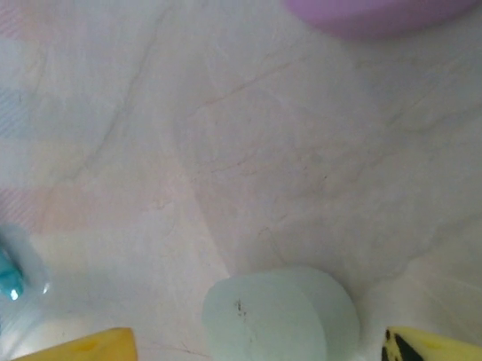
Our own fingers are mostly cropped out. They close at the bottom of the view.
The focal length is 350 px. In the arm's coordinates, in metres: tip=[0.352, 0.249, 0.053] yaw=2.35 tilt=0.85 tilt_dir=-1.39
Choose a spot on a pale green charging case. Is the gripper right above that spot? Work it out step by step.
Pale green charging case: pixel (280, 330)
Where the gripper would land: (286, 333)
Offset right in the image: about -0.003 m
Offset up in the image: about 0.000 m
Image right, in the arm's axes = (cos(yaw), sin(yaw)) = (cos(2.35), sin(2.35)) = (-0.703, 0.711)
Image up, in the arm's axes = (-sin(yaw), cos(yaw)) = (-0.711, -0.703)
Move = offset right * image right + offset up * image up = -0.003 * (-0.703, 0.711) + 0.000 * (-0.711, -0.703) = (0.002, -0.002) m
Goal = tip + move = (0.352, 0.249) + (0.002, -0.002) = (0.354, 0.247) m
Distance to move = sqrt(0.002^2 + (-0.002)^2) = 0.003 m
Lined up (within 0.02 m)? 0.003 < 0.02, so yes
